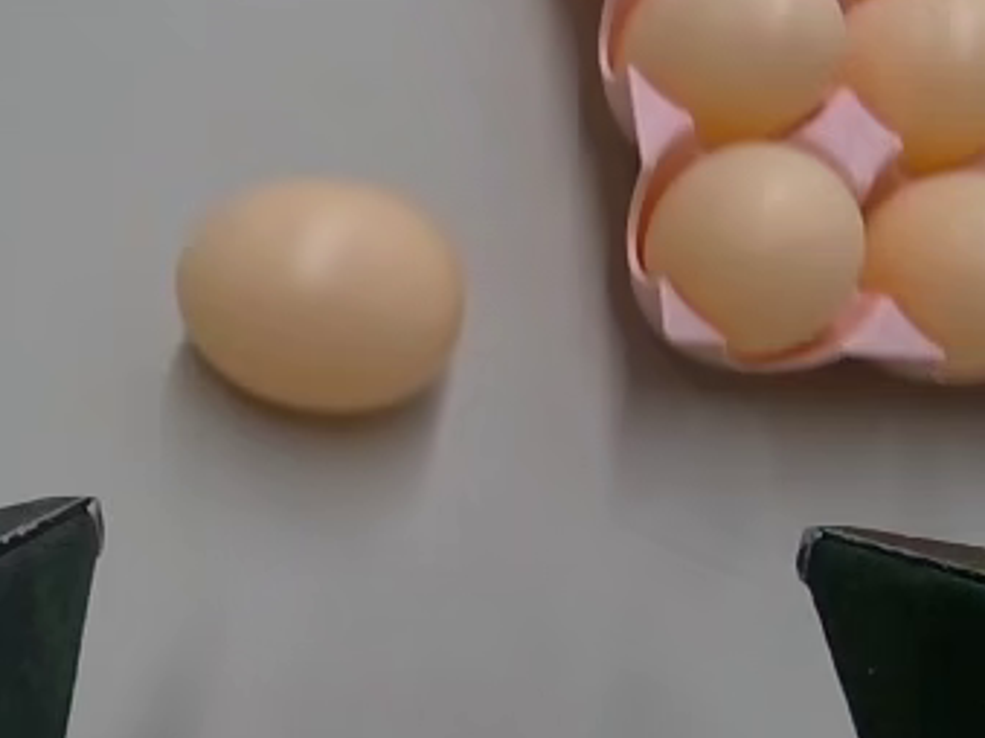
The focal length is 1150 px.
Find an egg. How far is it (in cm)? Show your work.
Pixel: (318, 289)
Endpoints: (178, 297), (463, 297)
Span in the image = 463 - 178 = 285 px
Physical span: about 4.6 cm
Depth = focal length * physical span / span in the image = 1150 * 4.6 / 285 = 18.6 cm
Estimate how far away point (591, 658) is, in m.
0.189
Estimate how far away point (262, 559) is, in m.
0.186
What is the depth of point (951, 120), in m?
0.227
